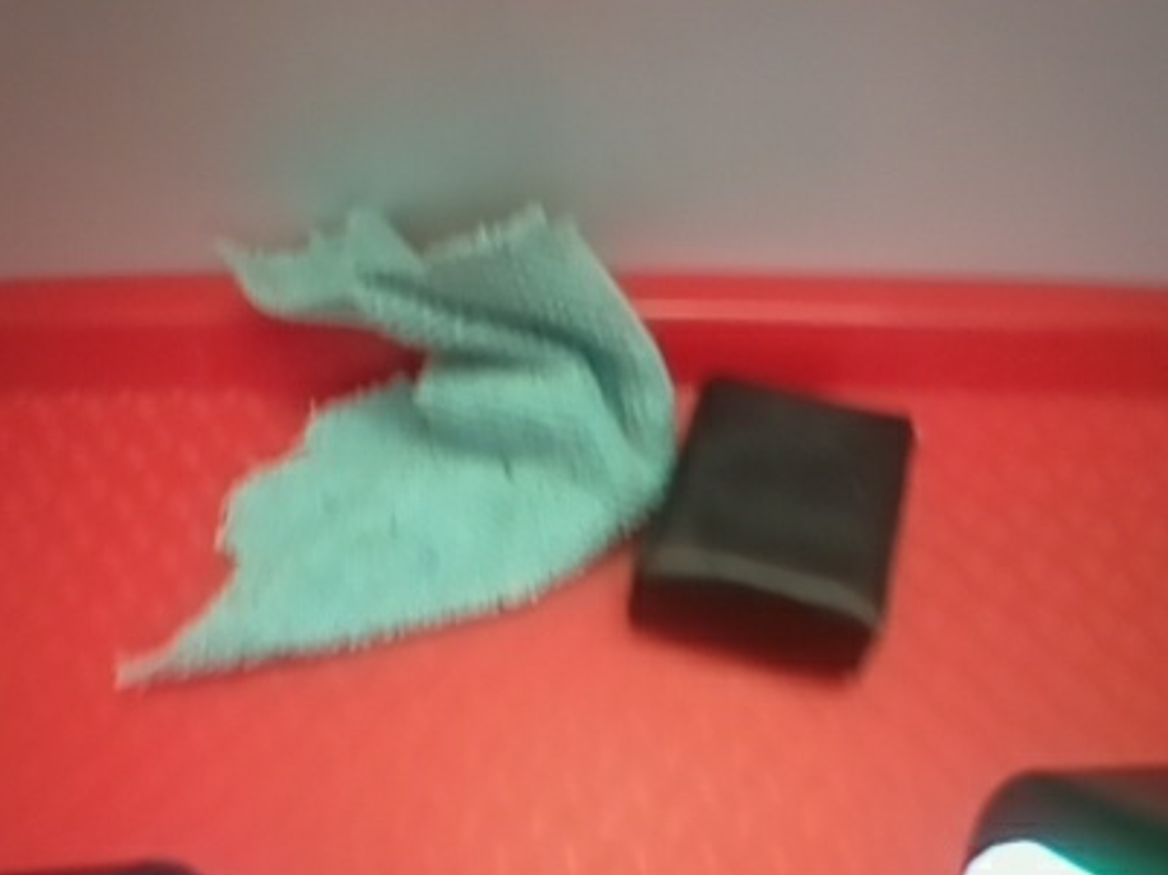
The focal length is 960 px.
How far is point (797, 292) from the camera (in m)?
0.20
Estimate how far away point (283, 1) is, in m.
0.15
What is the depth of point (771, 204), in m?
0.19
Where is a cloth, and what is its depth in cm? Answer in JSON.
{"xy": [448, 452], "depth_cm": 18.7}
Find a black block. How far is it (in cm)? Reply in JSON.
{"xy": [780, 524], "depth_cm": 16.3}
